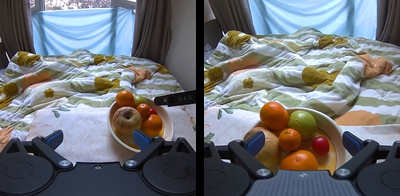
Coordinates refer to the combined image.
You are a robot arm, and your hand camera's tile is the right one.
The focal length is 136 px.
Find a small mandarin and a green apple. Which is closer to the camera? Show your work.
Small mandarin: pixel (290, 139), depth ≈ 19.8 cm
Green apple: pixel (302, 123), depth ≈ 23.1 cm
Depths: 19.8 < 23.1
Closer to the camera: small mandarin
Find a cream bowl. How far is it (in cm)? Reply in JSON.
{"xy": [334, 123], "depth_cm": 23.5}
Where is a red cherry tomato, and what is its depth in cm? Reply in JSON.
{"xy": [320, 145], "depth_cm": 21.8}
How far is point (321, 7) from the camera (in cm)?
105.2
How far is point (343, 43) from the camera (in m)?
0.830
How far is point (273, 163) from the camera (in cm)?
19.7
